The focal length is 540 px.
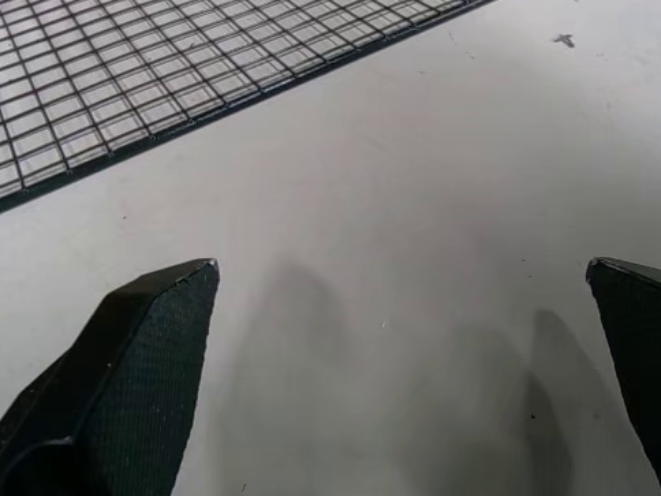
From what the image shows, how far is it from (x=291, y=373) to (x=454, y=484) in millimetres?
36

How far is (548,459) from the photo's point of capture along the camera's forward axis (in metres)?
0.090

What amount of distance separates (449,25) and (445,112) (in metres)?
0.052

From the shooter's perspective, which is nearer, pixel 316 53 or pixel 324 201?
pixel 324 201

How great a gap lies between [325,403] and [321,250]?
37 mm

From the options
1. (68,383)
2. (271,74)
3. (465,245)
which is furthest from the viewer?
(271,74)

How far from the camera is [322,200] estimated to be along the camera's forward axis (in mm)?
137

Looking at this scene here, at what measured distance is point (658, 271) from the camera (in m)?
0.088

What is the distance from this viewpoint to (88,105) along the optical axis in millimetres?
178

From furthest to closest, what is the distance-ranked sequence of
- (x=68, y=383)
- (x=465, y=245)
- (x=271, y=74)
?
(x=271, y=74) → (x=465, y=245) → (x=68, y=383)

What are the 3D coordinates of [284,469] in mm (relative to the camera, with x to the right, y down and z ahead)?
(-8, 39, 95)

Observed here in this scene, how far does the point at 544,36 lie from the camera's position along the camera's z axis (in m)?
0.175

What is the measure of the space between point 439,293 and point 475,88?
0.076 m

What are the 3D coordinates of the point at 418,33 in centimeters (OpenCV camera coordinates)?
(3.1, -7.5, 18.6)

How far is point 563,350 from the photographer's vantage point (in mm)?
102

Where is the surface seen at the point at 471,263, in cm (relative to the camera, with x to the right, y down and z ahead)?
(3.2, 0.3, 11.9)

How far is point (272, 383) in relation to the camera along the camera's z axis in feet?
0.348

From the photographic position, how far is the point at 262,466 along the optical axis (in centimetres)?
9.6

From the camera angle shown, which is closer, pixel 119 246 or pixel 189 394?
pixel 189 394

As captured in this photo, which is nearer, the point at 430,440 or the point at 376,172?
the point at 430,440

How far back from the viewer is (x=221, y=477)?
0.095 meters

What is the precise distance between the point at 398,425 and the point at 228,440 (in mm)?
31

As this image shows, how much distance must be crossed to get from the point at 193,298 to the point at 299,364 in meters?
0.026
